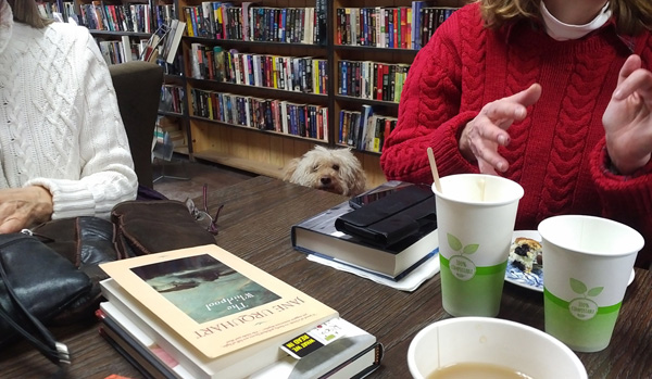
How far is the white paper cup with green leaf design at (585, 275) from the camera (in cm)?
53.5
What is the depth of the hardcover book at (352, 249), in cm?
76.4
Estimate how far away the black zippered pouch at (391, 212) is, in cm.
76.1
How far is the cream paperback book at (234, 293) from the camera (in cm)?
57.2
